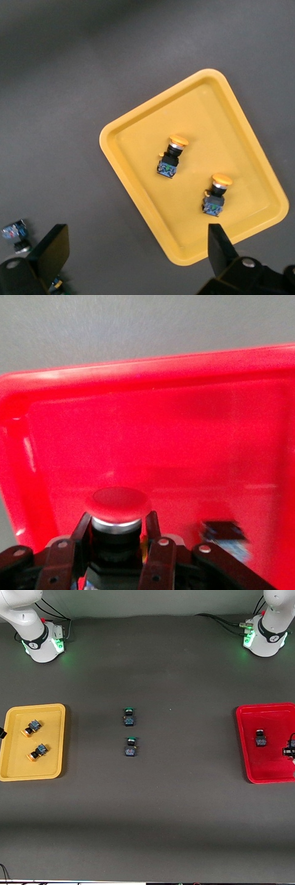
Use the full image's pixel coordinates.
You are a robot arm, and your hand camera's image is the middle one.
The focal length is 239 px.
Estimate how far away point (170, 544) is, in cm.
11.5
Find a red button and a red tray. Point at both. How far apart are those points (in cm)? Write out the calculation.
Red button: at (120, 505), depth ≈ 13.9 cm
Red tray: at (182, 431), depth ≈ 19.5 cm
Gap in the image plane ≈ 6.6 cm
Depth gap = 19.5 − 13.9 = 5.6 cm
Total distance = √(gap in the image plane² + depth gap²) = √(6.6² + 5.6²) = 8.7 cm
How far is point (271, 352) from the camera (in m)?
0.150
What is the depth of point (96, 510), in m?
0.135
